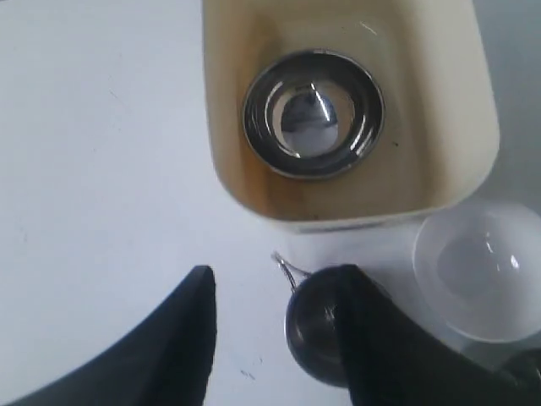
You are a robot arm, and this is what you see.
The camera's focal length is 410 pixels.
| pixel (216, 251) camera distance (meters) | 0.393 |
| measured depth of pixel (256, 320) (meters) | 0.373 |
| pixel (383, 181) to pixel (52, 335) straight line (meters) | 0.339 |
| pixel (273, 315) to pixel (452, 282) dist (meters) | 0.161 |
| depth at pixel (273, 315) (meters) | 0.373 |
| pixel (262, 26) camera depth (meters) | 0.425 |
